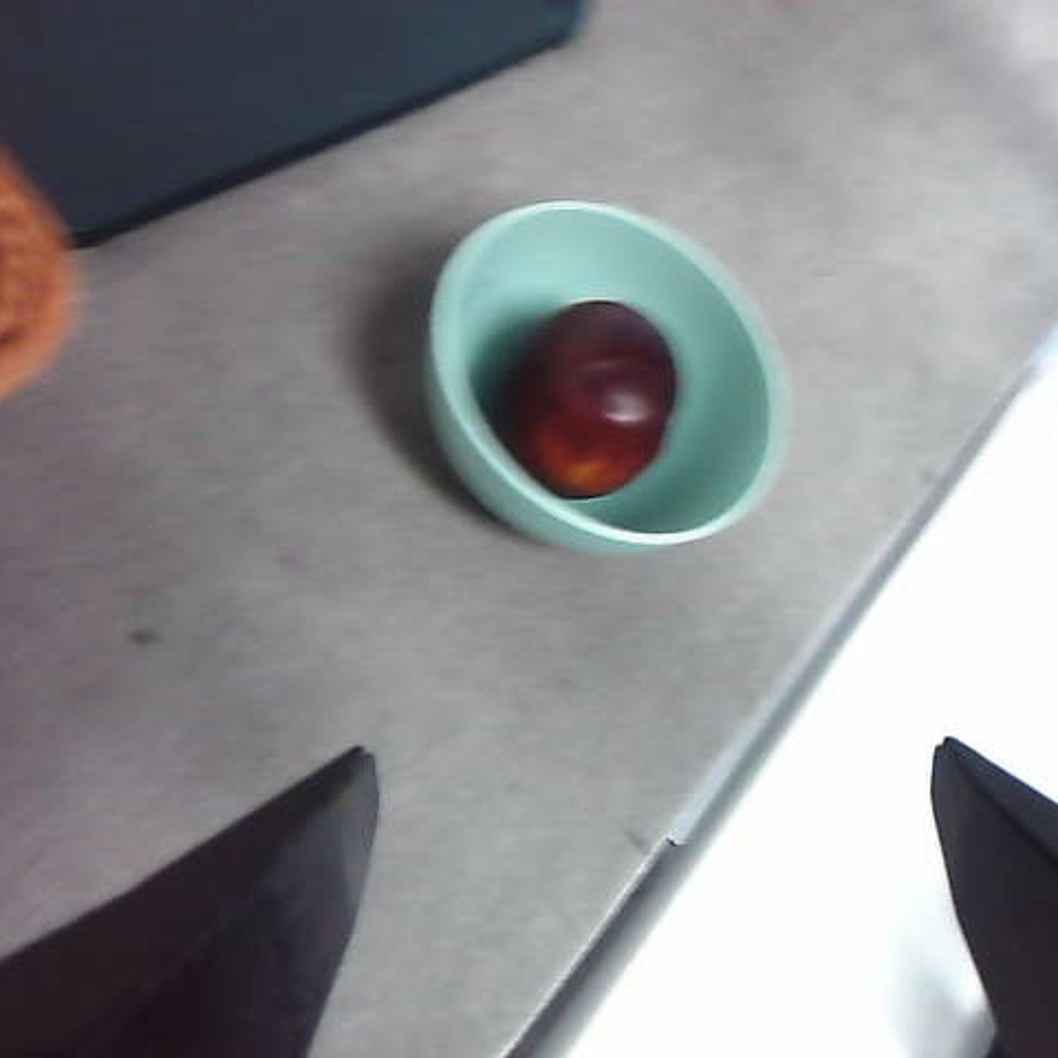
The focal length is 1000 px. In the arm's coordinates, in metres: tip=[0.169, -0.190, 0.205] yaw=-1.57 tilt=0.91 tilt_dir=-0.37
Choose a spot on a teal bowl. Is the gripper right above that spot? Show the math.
Teal bowl: at (541, 258)
Going straight down, the gripper lands at: (373, 925)
Offset right in the image: about 0.022 m
Offset up in the image: about 0.210 m
Image right, in the arm's axes = (cos(yaw), sin(yaw)) = (cos(-1.57), sin(-1.57)) = (0.001, -1.000)
Image up, in the arm's axes = (-sin(yaw), cos(yaw)) = (1.000, 0.001)
Move = offset right * image right + offset up * image up = 0.022 * (0.001, -1.000) + 0.210 * (1.000, 0.001) = (0.210, -0.022) m
New position = tip + move = (0.169, -0.190) + (0.210, -0.022) = (0.379, -0.212) m
Distance to move = sqrt(0.210^2 + (-0.022)^2) = 0.211 m
Lined up (within 0.02 m)? 0.211 >= 0.02, so no
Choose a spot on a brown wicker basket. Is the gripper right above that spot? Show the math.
Brown wicker basket: at (3, 254)
Going straight down, the gripper lands at: (373, 925)
Offset right in the image: about -0.114 m
Offset up in the image: about 0.132 m
Image right, in the arm's axes = (cos(yaw), sin(yaw)) = (cos(-1.57), sin(-1.57)) = (0.001, -1.000)
Image up, in the arm's axes = (-sin(yaw), cos(yaw)) = (1.000, 0.001)
Move = offset right * image right + offset up * image up = -0.114 * (0.001, -1.000) + 0.132 * (1.000, 0.001) = (0.132, 0.114) m
New position = tip + move = (0.169, -0.190) + (0.132, 0.114) = (0.301, -0.076) m
Distance to move = sqrt(0.132^2 + 0.114^2) = 0.174 m
Lined up (within 0.02 m)? 0.174 >= 0.02, so no
